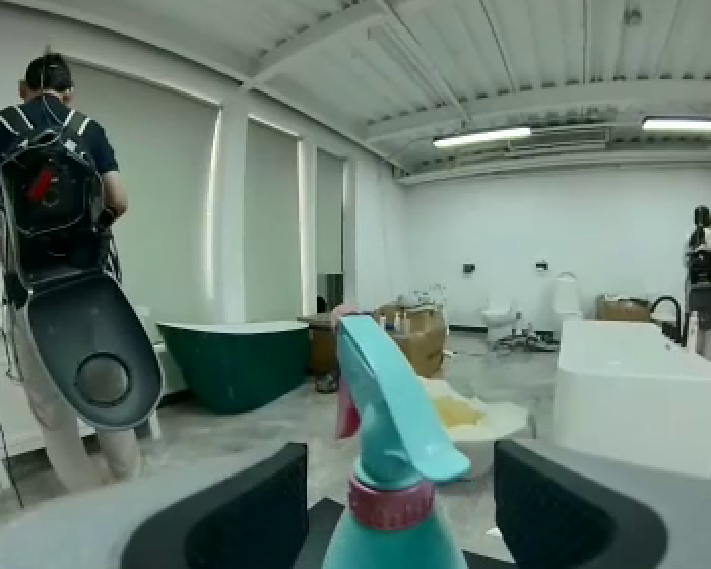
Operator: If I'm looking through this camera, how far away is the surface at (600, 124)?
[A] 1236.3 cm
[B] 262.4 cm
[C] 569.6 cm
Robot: [B] 262.4 cm
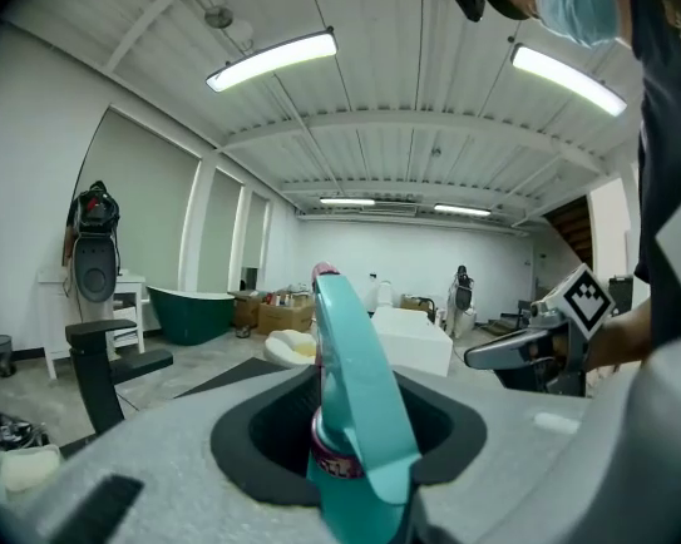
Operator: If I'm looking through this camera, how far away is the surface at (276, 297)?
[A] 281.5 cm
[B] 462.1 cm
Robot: [A] 281.5 cm
